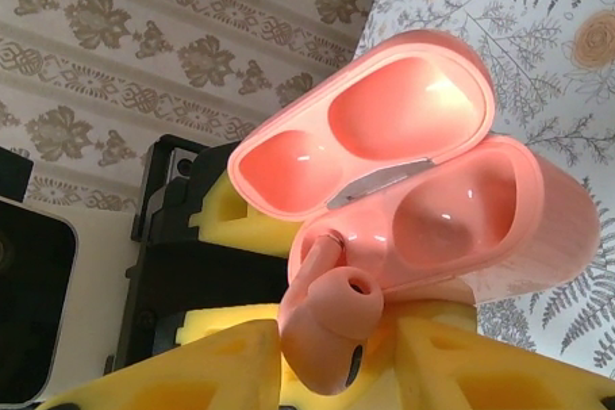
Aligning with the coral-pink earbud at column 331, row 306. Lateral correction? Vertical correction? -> left by 1 millimetre / up by 15 millimetres
